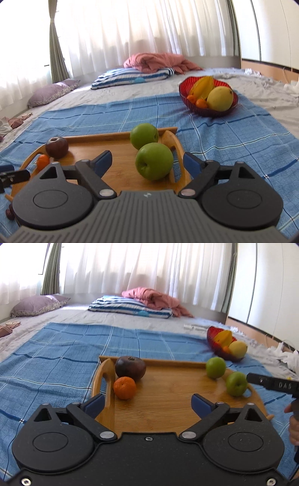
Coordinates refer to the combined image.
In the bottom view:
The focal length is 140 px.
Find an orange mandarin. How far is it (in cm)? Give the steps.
Pixel: (125, 388)
Endpoints: (125, 376), (125, 400)
Apparent span = 400 - 376 = 24 px
Actual span ~ 4.0 cm
Depth = focal length * actual span / apparent span = 140 * 4.0 / 24 = 23.3 cm
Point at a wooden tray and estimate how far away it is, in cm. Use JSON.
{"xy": [168, 401], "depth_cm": 25.0}
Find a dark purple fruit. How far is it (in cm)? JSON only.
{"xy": [130, 368], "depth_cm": 26.4}
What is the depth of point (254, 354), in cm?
66.6
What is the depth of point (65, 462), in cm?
3.6
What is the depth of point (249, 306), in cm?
115.2
